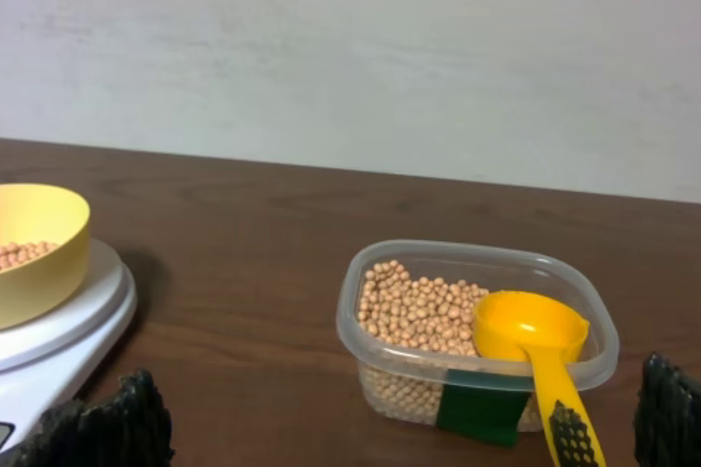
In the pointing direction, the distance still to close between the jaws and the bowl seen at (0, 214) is 0.233 m.
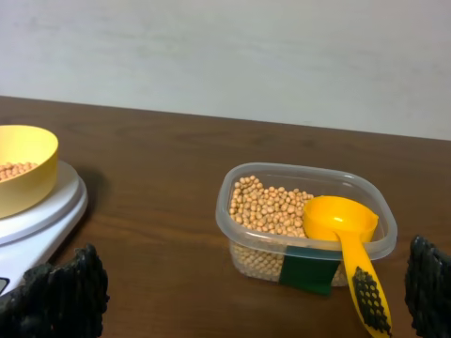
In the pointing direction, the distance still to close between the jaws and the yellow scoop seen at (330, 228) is 0.144 m.
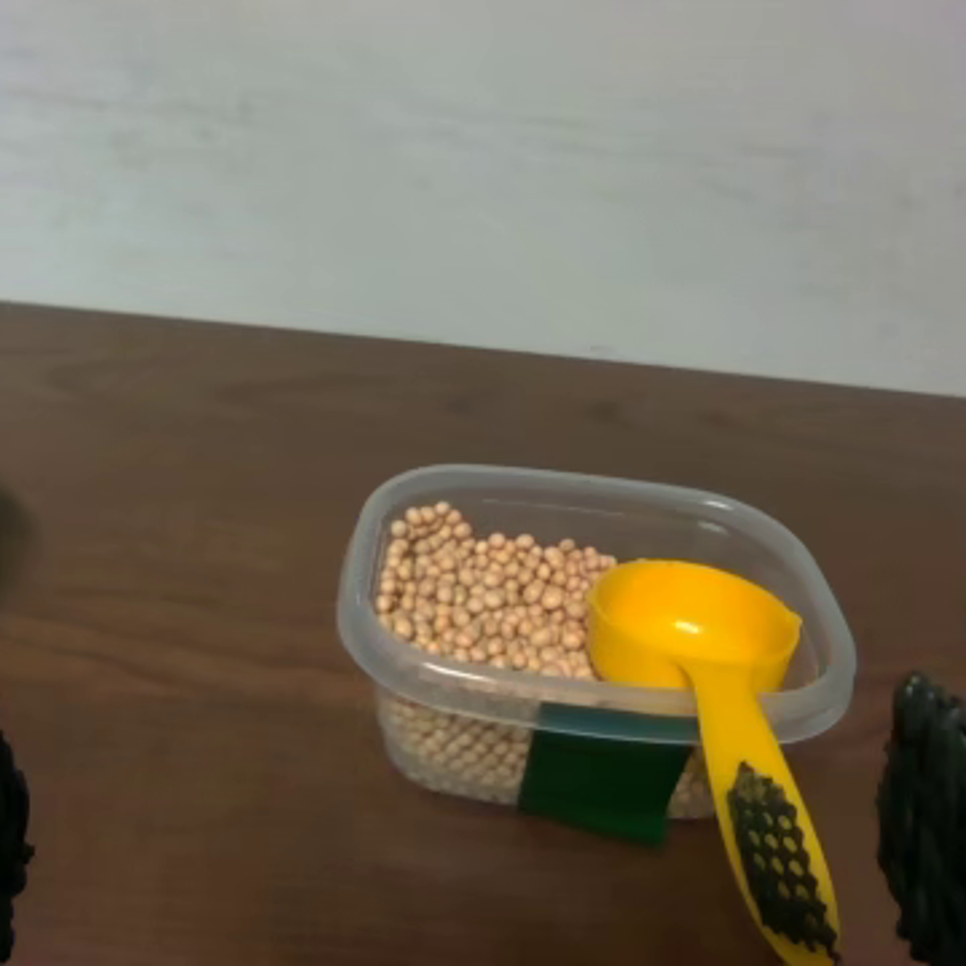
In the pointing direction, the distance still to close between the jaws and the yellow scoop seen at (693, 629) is 0.173 m.
